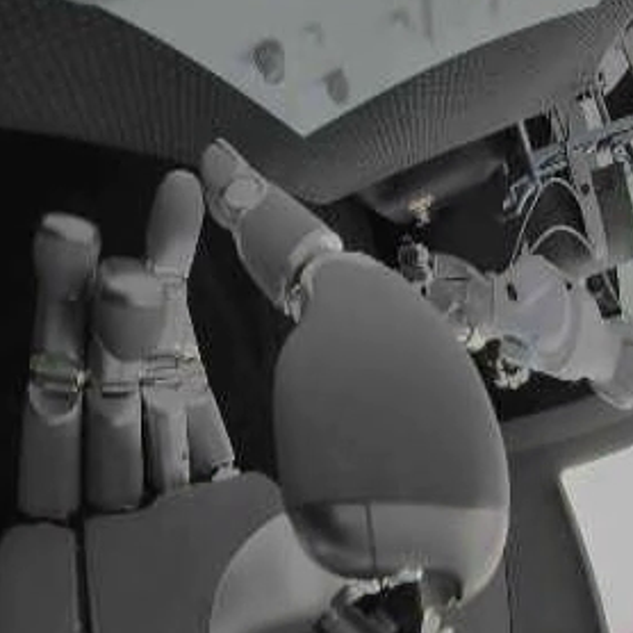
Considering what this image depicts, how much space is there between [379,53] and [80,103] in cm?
25.5

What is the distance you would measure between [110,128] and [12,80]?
0.10 m

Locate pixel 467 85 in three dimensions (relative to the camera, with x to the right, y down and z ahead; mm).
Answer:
(222, -244, 360)

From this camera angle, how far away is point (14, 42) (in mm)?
83

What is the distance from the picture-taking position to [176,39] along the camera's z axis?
5.89 inches

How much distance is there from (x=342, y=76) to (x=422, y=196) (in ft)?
4.50

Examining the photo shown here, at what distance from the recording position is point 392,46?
0.783 feet

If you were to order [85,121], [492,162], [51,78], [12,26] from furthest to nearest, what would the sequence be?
[492,162] > [85,121] > [51,78] > [12,26]

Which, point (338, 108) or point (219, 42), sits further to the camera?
point (338, 108)

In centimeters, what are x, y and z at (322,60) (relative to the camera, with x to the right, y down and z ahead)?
(1.3, -17.3, 22.9)

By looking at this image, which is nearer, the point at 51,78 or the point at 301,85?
the point at 51,78

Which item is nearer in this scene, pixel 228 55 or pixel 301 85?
pixel 228 55

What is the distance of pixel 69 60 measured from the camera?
119 mm

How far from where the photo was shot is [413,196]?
1.46 meters

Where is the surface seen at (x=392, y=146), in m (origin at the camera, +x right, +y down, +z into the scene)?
(0.147, -0.241, 0.527)

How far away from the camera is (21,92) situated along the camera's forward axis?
11.3 cm

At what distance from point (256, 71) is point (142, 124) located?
0.348 ft

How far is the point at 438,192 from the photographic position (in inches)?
58.26

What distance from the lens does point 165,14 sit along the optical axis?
5.04 inches

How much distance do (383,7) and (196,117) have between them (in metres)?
0.18

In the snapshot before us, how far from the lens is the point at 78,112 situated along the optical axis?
0.531 feet

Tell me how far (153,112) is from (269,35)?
11.2 centimetres

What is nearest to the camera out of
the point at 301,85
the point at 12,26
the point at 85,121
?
the point at 12,26
